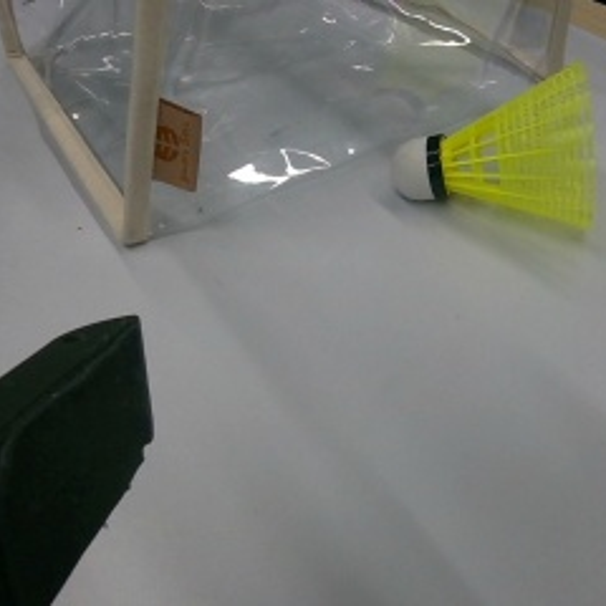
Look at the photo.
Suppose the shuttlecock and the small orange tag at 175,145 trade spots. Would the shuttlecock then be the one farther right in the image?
No

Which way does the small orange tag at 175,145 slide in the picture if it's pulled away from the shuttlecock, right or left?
Left

